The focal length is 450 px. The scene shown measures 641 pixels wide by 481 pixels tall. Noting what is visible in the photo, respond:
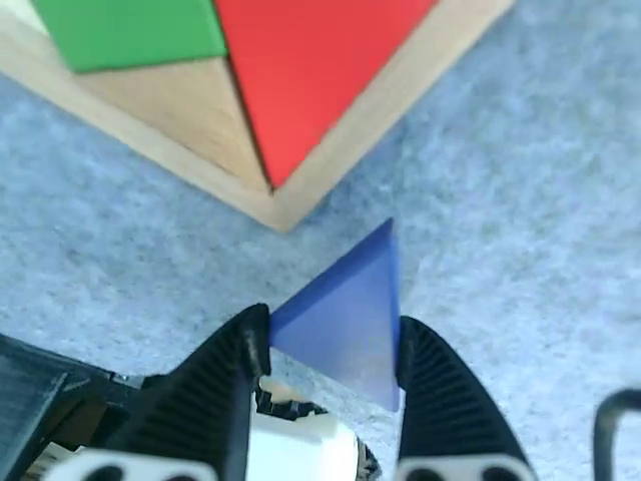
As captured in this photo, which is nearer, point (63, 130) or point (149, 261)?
point (63, 130)

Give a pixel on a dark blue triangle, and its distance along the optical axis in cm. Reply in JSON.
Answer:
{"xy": [346, 316], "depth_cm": 11.3}

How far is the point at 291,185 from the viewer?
107 millimetres

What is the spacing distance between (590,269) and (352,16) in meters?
0.095

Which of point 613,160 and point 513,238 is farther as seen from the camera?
point 513,238

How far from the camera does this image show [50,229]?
0.470ft

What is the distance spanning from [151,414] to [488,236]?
0.296 ft

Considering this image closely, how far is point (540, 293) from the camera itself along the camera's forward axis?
0.441ft

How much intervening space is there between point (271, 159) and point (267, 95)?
1.6 centimetres

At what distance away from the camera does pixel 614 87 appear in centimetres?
8.9

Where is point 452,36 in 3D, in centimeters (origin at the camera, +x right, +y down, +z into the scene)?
(2.1, -3.5, 7.8)

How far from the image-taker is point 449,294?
0.458 feet

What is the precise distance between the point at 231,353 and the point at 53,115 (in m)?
0.073

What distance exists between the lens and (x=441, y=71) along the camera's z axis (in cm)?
8.3

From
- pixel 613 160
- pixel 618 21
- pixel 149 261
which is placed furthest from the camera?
pixel 149 261

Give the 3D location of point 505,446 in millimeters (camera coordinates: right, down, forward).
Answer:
(30, 36, 79)

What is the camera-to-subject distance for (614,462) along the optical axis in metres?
0.202

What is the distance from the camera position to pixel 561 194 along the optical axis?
0.358 ft
